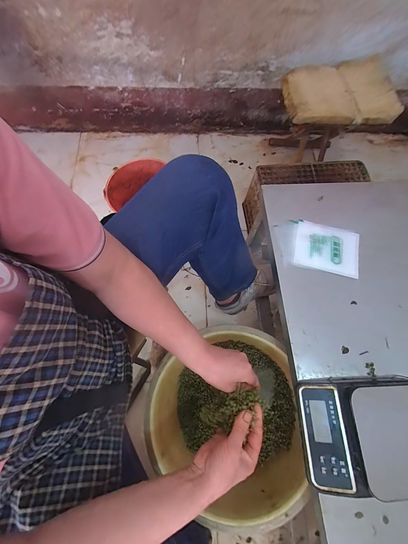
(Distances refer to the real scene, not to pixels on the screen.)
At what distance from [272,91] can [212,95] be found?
29.4 centimetres

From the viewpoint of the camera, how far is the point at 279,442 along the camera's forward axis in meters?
0.498

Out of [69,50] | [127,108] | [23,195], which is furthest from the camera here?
[127,108]

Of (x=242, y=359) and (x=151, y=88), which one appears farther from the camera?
(x=151, y=88)

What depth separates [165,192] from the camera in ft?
1.121

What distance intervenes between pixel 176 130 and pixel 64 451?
4.726 ft

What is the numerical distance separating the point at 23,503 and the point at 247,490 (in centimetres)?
41.0

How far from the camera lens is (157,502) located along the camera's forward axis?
27.7cm

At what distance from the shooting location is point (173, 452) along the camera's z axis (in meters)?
0.484

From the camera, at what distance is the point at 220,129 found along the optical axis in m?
1.313

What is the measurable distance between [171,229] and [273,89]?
1174 mm

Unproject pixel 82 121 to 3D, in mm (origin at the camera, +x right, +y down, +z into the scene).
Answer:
(-650, -801, 1206)

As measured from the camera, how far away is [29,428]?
0.205 meters

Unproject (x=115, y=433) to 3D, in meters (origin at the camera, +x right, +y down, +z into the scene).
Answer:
(-0.156, 0.286, 0.384)

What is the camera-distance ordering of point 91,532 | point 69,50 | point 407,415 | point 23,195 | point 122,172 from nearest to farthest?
point 23,195 → point 91,532 → point 407,415 → point 122,172 → point 69,50

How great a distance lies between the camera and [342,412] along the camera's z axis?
1.159 ft

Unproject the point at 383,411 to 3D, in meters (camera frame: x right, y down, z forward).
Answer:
(0.284, 0.221, 0.348)

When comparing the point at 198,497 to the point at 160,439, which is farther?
the point at 160,439

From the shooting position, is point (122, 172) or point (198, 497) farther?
point (122, 172)

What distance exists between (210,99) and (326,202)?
3.052 feet

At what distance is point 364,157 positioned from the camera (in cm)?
127.4

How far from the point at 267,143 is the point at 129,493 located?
1.505 metres

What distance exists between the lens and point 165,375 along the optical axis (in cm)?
56.1
